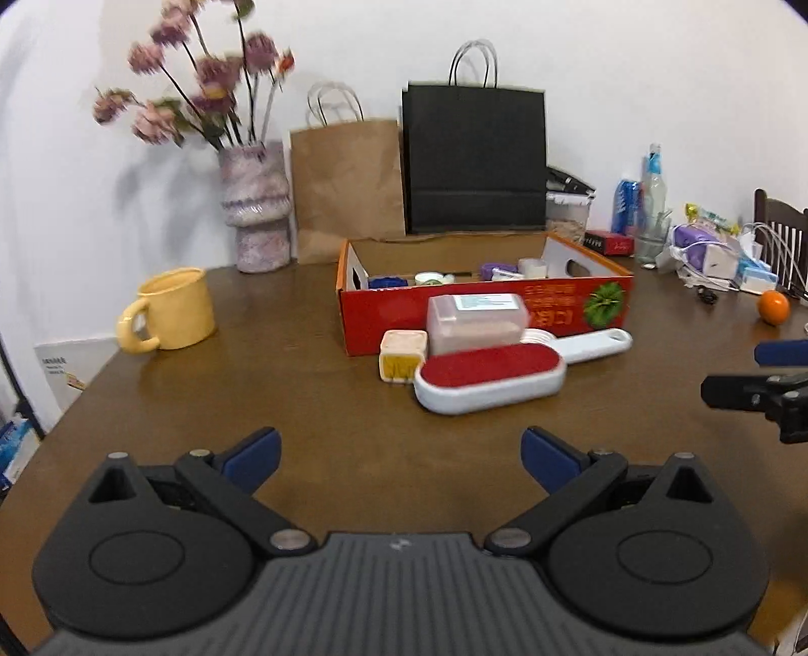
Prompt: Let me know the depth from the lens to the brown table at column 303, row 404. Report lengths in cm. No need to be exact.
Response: The depth is 31 centimeters.

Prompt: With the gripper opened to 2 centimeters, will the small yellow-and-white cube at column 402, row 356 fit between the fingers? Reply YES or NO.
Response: NO

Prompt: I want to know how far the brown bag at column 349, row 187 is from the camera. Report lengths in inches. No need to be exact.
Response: Estimated at 25 inches.

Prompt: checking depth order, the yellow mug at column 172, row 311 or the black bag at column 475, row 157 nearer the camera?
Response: It's the yellow mug.

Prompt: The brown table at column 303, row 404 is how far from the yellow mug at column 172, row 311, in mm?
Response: Straight line: 218 millimeters.

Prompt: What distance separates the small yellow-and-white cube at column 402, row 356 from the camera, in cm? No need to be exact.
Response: 32 centimeters from the camera.

